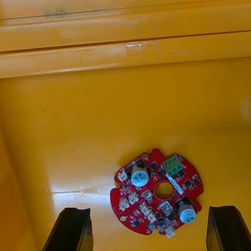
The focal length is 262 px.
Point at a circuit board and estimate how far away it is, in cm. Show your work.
Position in the image: (157, 192)
Edges: (120, 221), (193, 166)
Apparent size = √((193 − 120)² + (221 − 166)²) = 91 px
Real size ≈ 9.1 cm
Distance = focal length × real size ÷ apparent size = 262 × 9.1 ÷ 91 = 26.2 cm
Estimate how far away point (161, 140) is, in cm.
24.9
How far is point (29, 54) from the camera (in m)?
0.16
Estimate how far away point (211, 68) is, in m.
0.23
